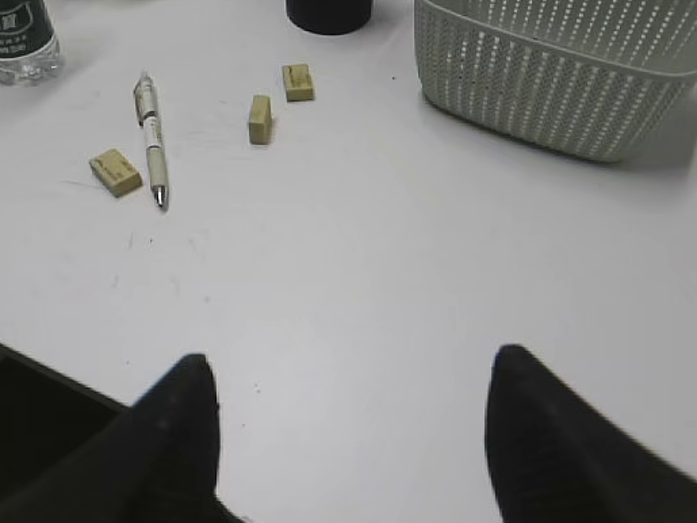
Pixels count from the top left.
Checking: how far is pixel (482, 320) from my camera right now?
0.398 metres

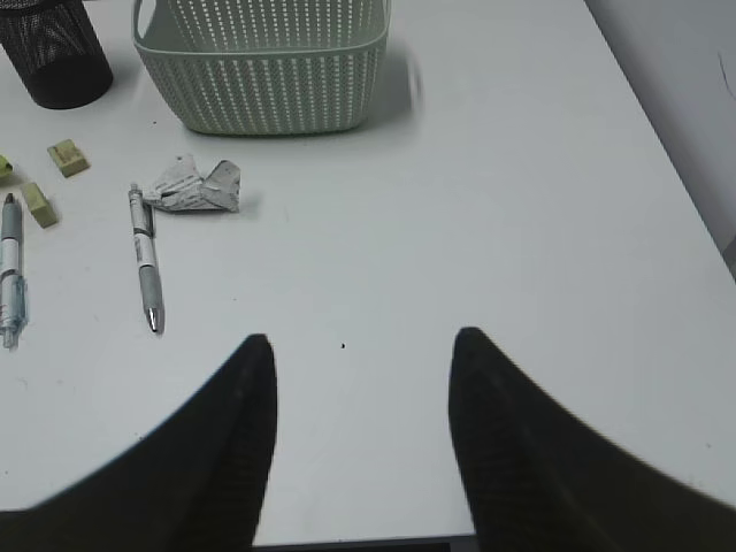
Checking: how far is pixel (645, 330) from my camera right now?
0.375 metres

